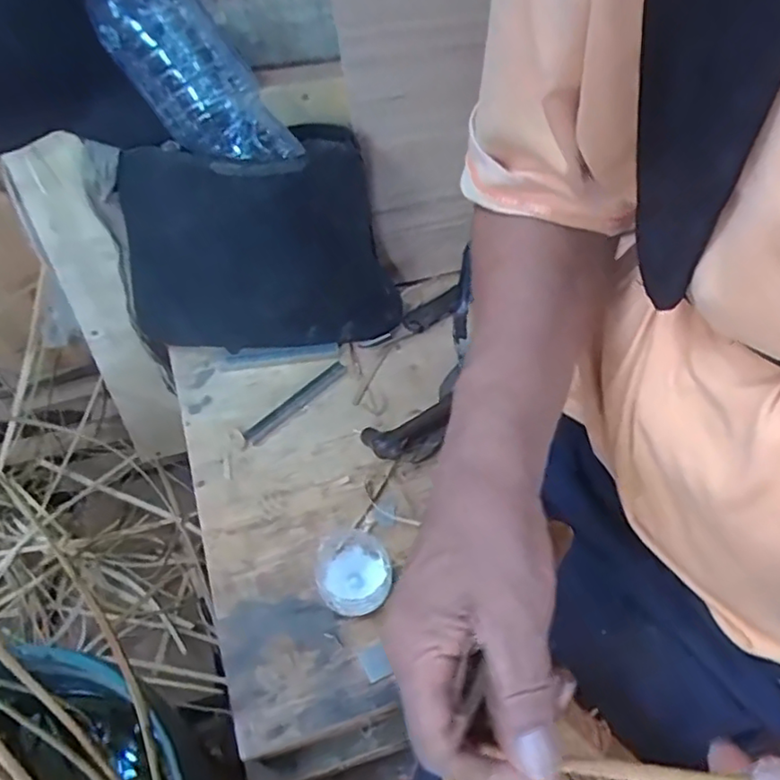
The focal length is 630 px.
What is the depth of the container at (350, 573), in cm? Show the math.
Edge pixels: (354, 529), (354, 617)
True size ≈ 6.7 cm
Apparent size = 617 − 529 = 88 px
Depth = focal length × true size ÷ apparent size = 630 × 6.7 ÷ 88 = 48.0 cm
